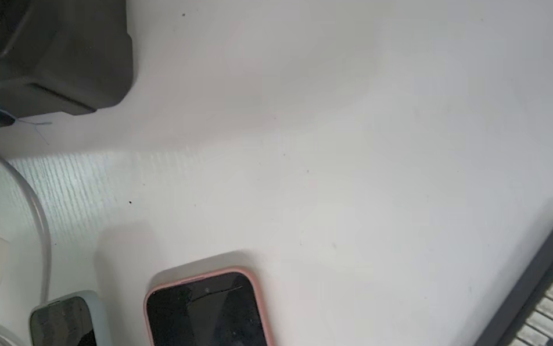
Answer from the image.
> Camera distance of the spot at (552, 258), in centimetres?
20.7 centimetres
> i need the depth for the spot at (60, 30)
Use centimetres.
15.7 centimetres
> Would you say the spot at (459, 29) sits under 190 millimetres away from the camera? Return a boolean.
false
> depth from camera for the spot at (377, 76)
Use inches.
9.4 inches
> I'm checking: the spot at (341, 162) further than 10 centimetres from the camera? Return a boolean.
true
